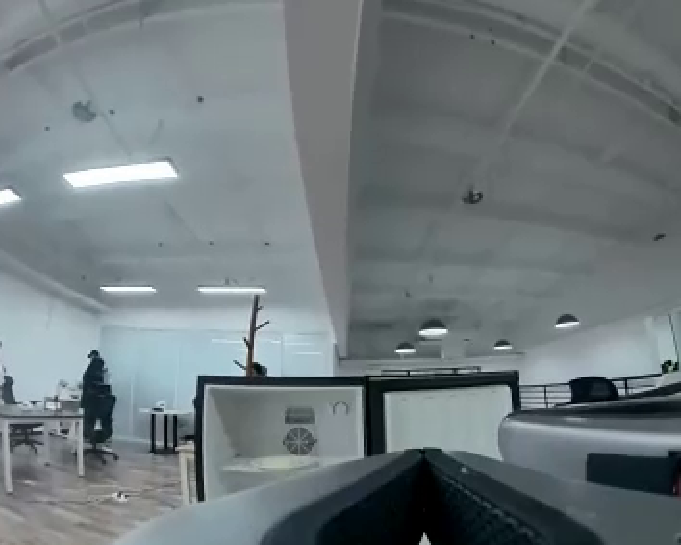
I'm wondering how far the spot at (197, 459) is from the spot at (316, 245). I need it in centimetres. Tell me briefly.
My estimate is 156 cm.
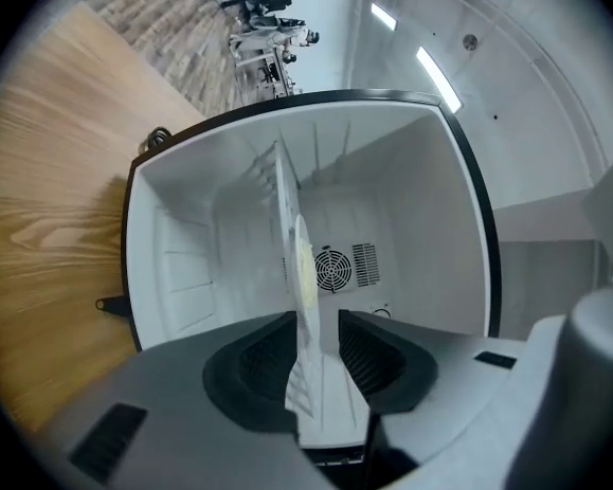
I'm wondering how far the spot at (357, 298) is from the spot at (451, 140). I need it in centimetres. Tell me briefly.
My estimate is 30 cm.
